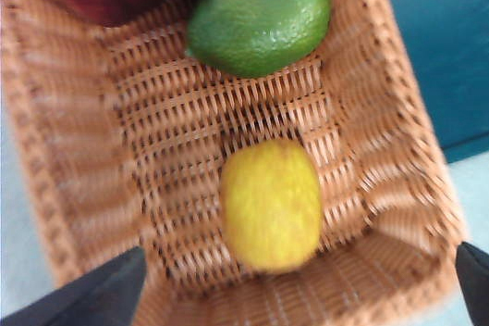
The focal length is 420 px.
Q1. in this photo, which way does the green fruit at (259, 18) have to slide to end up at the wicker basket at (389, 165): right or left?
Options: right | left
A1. right

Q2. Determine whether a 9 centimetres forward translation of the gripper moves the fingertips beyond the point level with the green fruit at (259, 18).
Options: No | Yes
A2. No

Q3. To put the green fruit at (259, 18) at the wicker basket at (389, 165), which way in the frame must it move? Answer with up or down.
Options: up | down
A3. down

